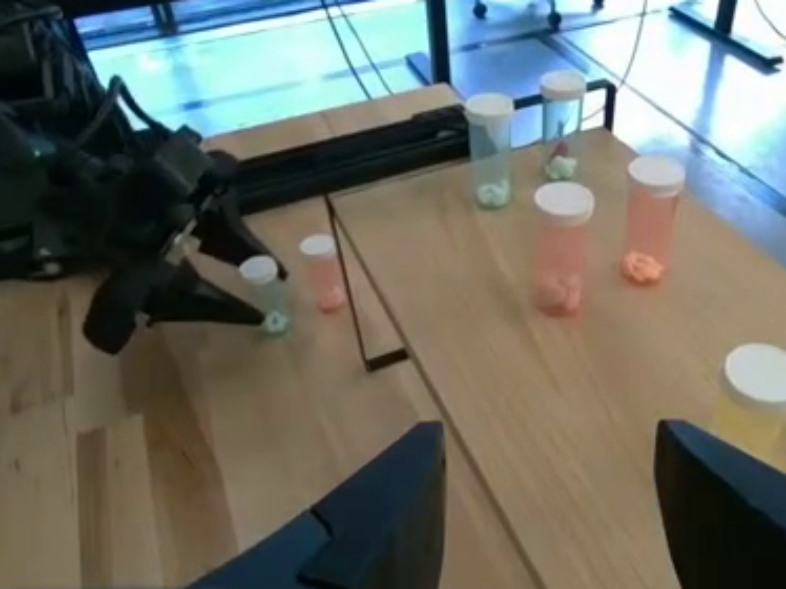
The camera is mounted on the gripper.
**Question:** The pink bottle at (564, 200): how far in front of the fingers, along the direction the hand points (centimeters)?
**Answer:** ~20.6 centimeters

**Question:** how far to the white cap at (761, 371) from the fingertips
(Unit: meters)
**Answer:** ~0.138 meters

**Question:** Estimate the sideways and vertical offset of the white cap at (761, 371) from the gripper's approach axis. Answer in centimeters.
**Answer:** right 7.6 centimeters, then down 3.5 centimeters

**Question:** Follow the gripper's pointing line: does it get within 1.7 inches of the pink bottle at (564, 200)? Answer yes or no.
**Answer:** yes

